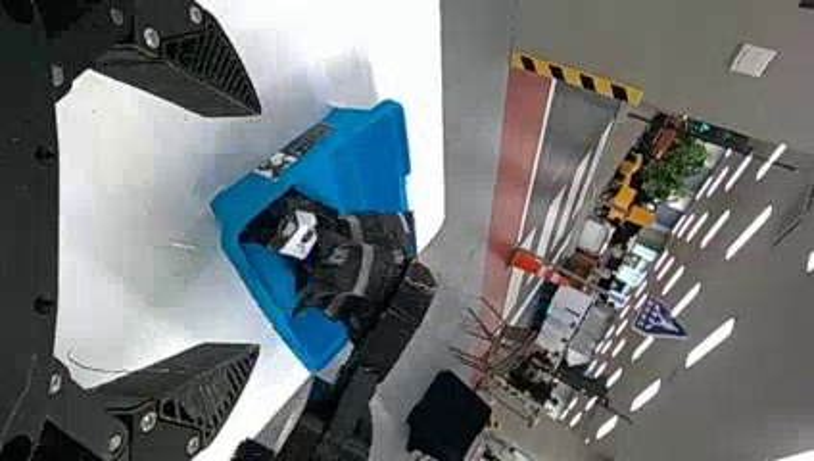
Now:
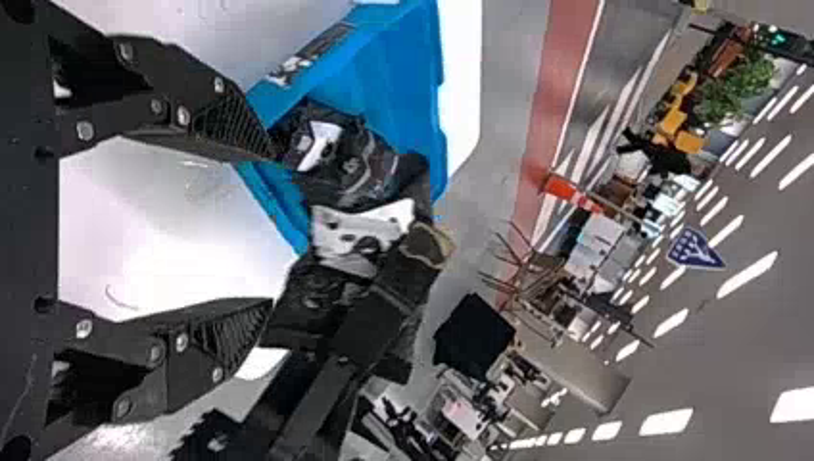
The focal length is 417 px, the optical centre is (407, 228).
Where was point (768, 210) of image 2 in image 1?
[721, 279]
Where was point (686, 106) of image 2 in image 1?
[635, 183]
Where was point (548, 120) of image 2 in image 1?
[510, 199]
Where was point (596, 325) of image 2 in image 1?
[573, 401]
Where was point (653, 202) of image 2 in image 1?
[617, 273]
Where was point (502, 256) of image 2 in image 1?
[473, 331]
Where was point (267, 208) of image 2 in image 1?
[251, 286]
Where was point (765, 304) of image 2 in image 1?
[731, 371]
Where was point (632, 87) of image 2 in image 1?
[585, 168]
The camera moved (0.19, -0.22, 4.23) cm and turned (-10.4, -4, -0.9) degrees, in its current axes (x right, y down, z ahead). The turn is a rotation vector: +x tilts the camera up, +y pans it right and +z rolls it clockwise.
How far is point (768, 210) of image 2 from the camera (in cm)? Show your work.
Same point in image 1: (721, 279)
Lens distortion: small
Without the rotation = (721, 279) rotated by (10.4, 4, 0.9) degrees = (766, 209)
Disparity in x = 766 - 768 = -2 px, too small to triangulate
Depth by eye ≈ 573.3 cm
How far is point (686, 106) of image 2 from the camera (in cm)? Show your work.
Same point in image 1: (635, 183)
Lens distortion: small
Without the rotation = (635, 183) rotated by (10.4, 4, 0.9) degrees = (685, 104)
Disparity in y = 104 - 106 = -2 px, too small to triangulate
Depth by eye ≈ 904.9 cm
